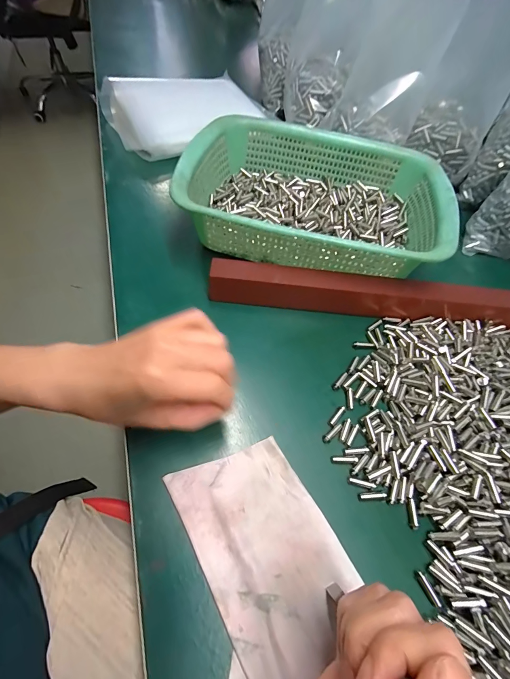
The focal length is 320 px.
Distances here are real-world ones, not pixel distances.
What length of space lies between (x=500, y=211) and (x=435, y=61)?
19.7cm

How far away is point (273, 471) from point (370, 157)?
0.411 metres

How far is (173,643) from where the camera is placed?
7.67 inches

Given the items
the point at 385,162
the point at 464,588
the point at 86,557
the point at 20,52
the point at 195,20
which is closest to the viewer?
the point at 464,588

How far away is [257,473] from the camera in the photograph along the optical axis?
24.9 centimetres

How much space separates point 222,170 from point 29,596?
0.506 meters

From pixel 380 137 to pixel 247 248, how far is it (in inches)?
10.16

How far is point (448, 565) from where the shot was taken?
0.731ft

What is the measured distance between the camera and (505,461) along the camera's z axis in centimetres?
25.8

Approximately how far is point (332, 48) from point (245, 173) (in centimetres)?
23.0

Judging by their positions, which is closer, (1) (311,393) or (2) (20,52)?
(1) (311,393)

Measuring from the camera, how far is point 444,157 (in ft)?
1.440

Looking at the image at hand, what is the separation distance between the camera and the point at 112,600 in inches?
11.42

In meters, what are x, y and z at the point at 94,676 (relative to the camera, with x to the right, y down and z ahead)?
(-0.134, 0.282, 0.266)

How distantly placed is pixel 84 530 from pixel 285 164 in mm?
513

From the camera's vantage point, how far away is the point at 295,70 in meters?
0.496

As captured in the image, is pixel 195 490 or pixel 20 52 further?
pixel 20 52

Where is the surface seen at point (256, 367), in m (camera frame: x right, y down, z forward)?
(0.002, 0.028, 0.316)

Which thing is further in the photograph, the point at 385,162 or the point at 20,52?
the point at 20,52

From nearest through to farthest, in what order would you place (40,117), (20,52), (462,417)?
1. (462,417)
2. (20,52)
3. (40,117)

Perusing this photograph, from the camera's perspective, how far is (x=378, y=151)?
0.417m

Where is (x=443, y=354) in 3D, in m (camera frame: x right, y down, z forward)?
(0.184, 0.015, 0.311)

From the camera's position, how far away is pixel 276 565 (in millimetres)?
216
